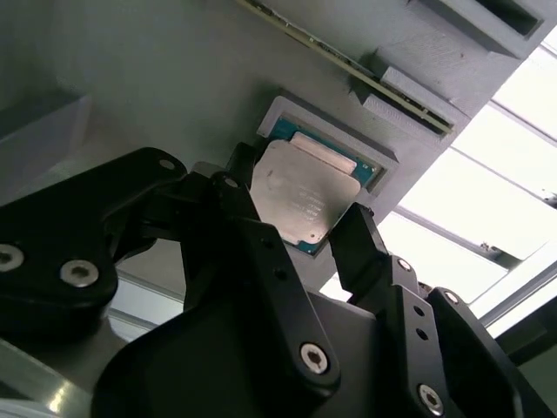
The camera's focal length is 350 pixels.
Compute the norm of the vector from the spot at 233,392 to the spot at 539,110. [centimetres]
16.2
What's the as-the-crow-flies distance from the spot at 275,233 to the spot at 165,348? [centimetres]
4.3
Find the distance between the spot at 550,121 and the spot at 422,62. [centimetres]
6.7
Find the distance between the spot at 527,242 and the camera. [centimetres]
17.9
